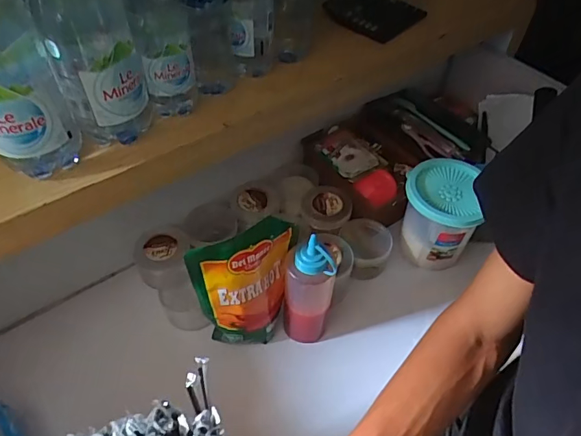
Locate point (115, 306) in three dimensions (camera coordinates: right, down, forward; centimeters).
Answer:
(-27.9, 14.1, 71.8)

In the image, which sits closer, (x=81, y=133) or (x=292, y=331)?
(x=81, y=133)

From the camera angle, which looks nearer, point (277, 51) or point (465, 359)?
point (465, 359)

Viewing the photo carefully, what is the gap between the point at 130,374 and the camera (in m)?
0.676

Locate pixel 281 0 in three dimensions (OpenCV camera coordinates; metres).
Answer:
(-0.012, -0.290, 0.604)

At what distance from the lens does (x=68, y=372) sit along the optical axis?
25.38 inches

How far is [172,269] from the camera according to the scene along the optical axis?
0.702 metres

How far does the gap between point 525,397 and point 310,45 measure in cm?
51.3

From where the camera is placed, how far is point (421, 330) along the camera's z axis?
0.712m

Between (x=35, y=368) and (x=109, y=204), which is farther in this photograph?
(x=35, y=368)

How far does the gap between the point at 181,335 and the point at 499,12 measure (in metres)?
0.793

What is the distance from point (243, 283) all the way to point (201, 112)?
221mm

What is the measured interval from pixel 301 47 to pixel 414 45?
20.1cm

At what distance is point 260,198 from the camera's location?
806 mm

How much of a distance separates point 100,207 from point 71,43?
7.15 inches

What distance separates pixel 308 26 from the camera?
625mm

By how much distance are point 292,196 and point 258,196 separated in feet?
0.213

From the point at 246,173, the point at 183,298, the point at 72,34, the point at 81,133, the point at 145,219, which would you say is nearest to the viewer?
the point at 72,34

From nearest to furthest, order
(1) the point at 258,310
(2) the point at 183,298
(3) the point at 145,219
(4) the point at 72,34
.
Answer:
(4) the point at 72,34, (1) the point at 258,310, (2) the point at 183,298, (3) the point at 145,219

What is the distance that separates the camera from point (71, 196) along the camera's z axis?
48.5cm

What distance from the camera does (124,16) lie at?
455 millimetres

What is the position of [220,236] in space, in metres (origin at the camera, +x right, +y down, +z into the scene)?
(-0.127, 0.033, 0.816)

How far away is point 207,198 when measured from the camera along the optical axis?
870 mm
